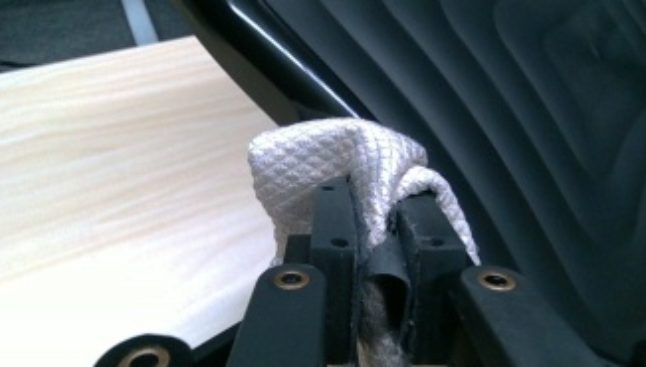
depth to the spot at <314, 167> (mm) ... 114
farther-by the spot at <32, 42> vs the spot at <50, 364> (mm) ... 1086
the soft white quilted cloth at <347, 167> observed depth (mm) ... 112
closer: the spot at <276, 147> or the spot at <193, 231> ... spot at <276, 147>
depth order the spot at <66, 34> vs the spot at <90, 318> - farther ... spot at <66, 34>
